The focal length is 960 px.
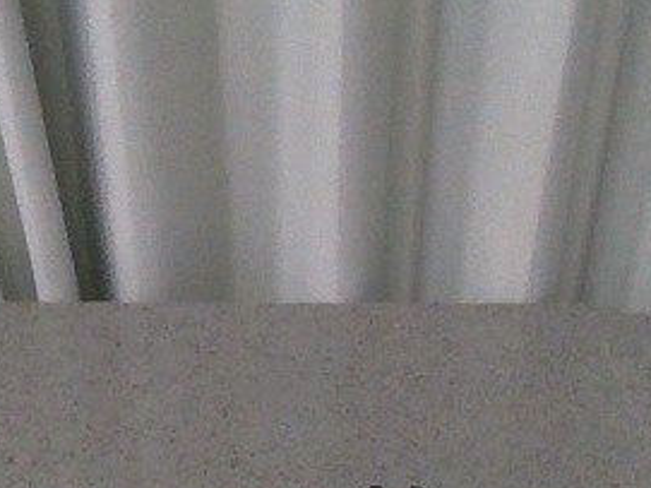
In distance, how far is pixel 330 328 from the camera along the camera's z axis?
645 millimetres

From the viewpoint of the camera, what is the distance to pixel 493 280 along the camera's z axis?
0.691 meters

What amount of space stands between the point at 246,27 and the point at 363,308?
20.4 cm

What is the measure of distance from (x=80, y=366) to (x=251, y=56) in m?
0.229

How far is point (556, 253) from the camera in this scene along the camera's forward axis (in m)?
0.693

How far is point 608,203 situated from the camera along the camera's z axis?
698 millimetres

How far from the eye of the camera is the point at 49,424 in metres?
0.545

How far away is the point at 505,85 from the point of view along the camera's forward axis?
0.624 metres

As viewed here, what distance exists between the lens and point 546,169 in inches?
24.97

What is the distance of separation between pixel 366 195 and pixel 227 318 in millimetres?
127

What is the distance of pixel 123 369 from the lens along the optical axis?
59.6cm

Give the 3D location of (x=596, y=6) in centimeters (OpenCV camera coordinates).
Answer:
(16.9, -14.8, 60.9)

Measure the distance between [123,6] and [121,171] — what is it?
111 mm

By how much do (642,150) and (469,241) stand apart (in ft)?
0.434

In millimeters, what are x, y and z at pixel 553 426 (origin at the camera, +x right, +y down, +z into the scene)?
(131, 106, 552)

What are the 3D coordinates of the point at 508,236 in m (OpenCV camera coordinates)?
(0.126, -0.004, 0.671)

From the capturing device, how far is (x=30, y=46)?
24.22 inches

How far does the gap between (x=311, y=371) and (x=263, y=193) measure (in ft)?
0.472
